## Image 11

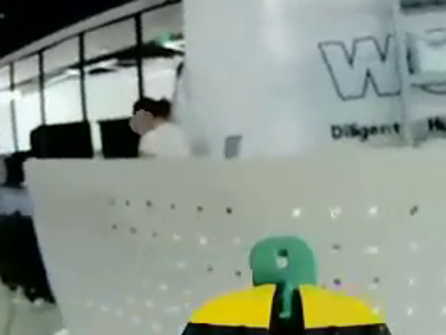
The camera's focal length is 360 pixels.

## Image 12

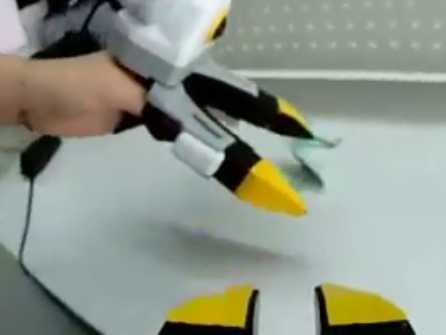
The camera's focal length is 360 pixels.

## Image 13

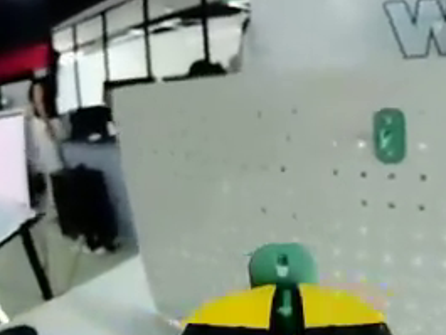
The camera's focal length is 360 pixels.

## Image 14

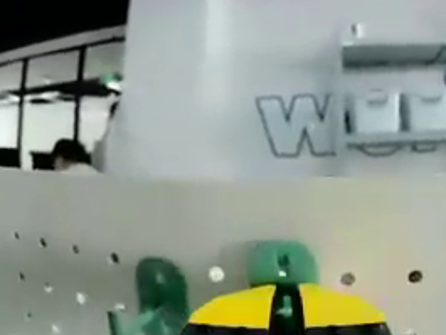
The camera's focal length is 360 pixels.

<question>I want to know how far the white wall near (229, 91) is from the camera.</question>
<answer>It's 2.75 m away.</answer>
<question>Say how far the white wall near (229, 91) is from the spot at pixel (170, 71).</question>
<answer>roughly 0.49 m</answer>
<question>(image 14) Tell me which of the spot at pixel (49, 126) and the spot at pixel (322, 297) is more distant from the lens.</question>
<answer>The spot at pixel (49, 126) is further.</answer>
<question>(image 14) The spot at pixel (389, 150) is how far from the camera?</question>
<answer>The depth is 2.36 m.</answer>
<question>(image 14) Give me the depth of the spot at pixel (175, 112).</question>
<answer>Its depth is about 2.59 m.</answer>
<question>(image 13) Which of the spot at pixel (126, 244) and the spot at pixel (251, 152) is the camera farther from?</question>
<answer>Probably the spot at pixel (126, 244).</answer>
